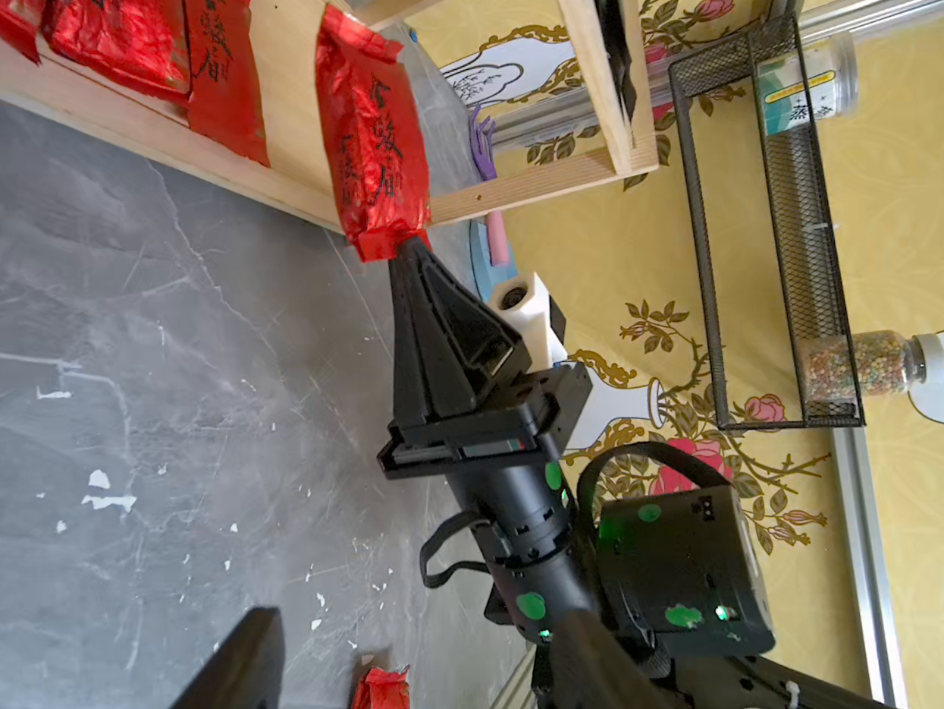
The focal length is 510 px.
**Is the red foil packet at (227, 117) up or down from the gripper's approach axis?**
The gripper should go up.

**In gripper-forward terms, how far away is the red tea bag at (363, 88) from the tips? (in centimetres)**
Roughly 17.8 centimetres ahead of the tips.

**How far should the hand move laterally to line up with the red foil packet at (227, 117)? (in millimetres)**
Roughly 95 millimetres left.

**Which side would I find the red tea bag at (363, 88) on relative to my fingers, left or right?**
Left!

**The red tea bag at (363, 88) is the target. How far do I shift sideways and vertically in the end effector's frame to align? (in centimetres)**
Move the gripper 2.0 centimetres left and 8.3 centimetres up.

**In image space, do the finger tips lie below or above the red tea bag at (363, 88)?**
The finger tips appear below the red tea bag at (363, 88) in the shot.

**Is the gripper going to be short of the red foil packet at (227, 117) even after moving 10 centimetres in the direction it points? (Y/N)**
Y

